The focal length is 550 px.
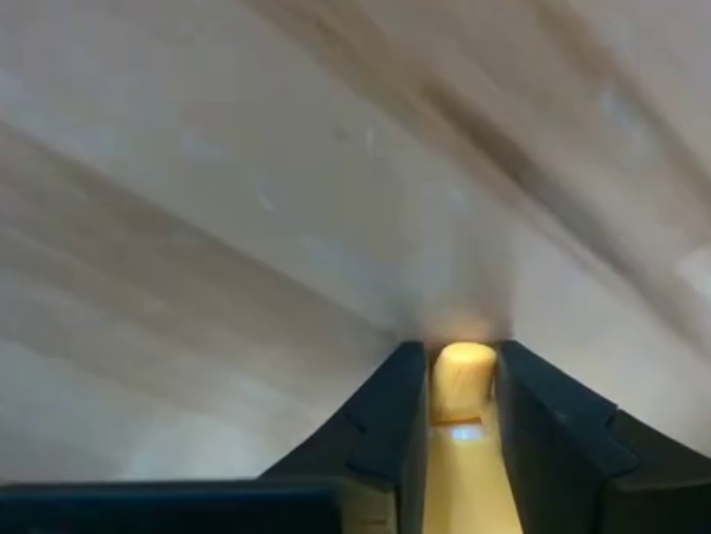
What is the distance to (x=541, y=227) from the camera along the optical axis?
0.09 m

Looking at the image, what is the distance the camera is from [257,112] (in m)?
0.08

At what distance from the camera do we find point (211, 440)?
12.3 cm

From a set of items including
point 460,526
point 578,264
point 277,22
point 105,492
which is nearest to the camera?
point 105,492

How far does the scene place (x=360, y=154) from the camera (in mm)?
82

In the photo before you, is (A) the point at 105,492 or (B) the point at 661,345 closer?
(A) the point at 105,492

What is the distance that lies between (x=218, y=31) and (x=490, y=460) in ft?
0.31

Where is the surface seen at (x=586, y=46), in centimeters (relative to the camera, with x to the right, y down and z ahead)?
(3.1, -3.0, 7.0)

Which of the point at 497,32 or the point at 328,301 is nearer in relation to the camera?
the point at 497,32

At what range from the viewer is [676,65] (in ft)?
0.23

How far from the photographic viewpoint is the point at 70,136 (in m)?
0.08

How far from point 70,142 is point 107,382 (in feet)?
0.17

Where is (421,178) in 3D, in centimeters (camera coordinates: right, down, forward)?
(1.0, -1.4, 8.5)

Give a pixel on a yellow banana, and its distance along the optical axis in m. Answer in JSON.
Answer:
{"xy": [463, 381], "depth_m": 0.108}

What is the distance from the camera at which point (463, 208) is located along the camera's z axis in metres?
0.09

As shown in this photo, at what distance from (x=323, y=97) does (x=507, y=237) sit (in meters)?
0.04

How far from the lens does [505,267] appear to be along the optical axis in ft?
0.32
